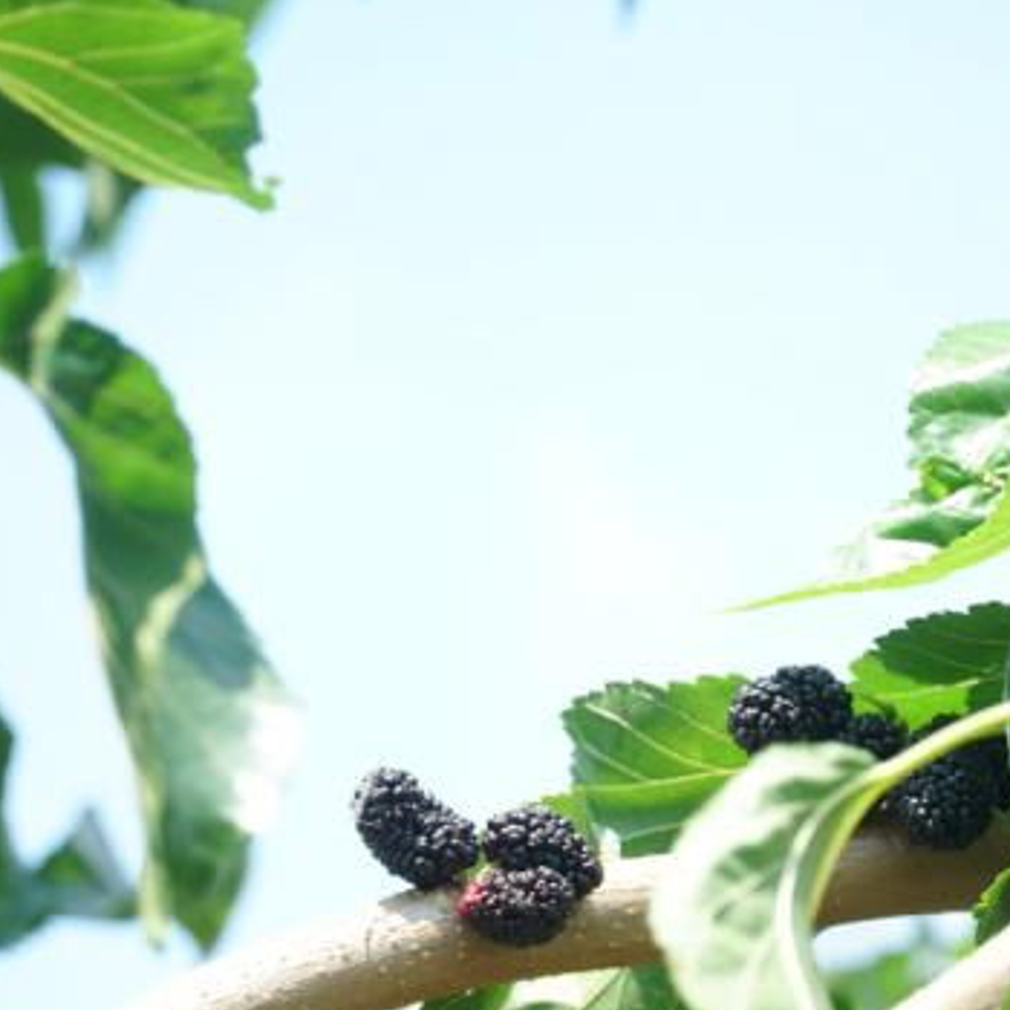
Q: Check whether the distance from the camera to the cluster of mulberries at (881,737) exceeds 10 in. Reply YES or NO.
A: YES
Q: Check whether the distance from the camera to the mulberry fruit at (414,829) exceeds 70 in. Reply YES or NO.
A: NO
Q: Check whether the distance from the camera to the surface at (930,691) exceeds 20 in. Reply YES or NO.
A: YES
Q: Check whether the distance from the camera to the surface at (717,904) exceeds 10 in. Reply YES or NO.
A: YES
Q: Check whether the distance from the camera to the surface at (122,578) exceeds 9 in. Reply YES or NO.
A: YES
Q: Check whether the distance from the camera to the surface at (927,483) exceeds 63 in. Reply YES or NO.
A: NO
